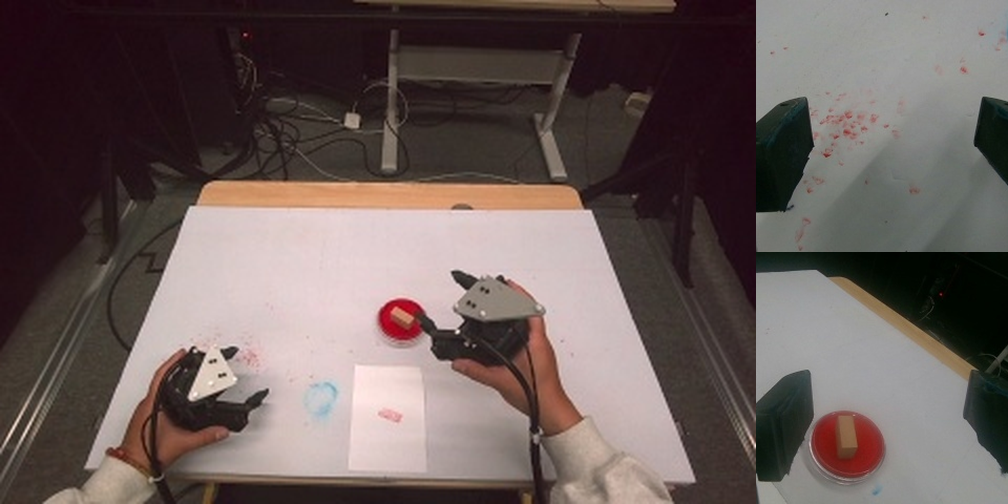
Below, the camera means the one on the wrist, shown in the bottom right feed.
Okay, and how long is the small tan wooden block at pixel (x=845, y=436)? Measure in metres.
0.040
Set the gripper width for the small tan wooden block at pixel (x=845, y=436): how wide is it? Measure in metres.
0.018
